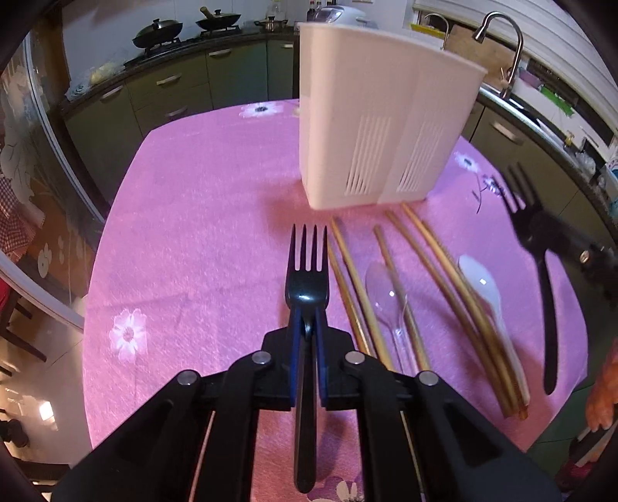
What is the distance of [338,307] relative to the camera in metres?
0.167

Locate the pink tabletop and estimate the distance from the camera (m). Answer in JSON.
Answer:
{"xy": [201, 239], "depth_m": 0.194}

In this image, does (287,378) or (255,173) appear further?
(255,173)

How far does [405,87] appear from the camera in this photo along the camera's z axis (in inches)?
4.68

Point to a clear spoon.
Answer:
(382, 285)

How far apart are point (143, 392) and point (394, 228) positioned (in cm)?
25.2

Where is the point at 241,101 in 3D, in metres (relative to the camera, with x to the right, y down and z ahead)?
(-0.430, -1.008, 1.303)

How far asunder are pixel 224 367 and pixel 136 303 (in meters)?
0.095

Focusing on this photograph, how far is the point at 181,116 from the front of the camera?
1103 mm

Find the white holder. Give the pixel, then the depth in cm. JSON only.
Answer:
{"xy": [382, 128], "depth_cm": 14.8}

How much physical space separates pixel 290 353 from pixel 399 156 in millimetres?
169

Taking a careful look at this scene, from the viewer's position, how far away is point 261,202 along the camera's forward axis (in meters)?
0.221

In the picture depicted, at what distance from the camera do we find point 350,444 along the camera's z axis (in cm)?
11.3

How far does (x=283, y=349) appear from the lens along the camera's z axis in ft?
0.287

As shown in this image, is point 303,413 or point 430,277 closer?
point 303,413

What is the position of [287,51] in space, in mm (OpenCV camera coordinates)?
(-105, -1148, 984)

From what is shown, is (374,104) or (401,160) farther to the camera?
(401,160)

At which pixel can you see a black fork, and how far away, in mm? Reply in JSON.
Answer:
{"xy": [306, 285], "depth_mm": 135}

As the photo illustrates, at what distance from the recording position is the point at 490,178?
283mm

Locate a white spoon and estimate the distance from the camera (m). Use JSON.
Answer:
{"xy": [482, 285], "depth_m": 0.173}

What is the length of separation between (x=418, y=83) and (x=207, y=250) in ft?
0.677

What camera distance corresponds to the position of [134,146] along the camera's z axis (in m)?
1.018
